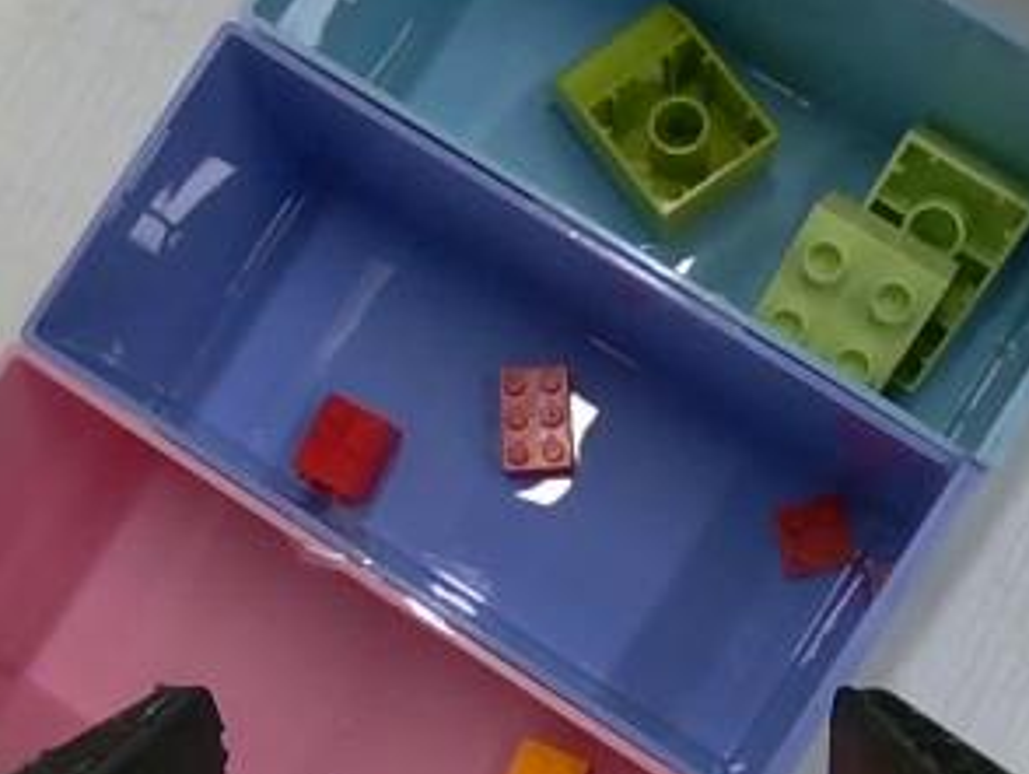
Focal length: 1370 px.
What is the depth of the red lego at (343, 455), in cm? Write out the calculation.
Real size ≈ 2.0 cm
Edges: (325, 493), (366, 411)
Size in the image = √((366 − 325)² + (493 − 411)²) = 92 px
Distance from the camera = focal length × real size / size in the image = 1370 × 2.0 / 92 = 29.8 cm
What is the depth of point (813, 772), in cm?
31.0
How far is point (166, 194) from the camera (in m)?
0.272
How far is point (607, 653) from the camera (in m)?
0.313
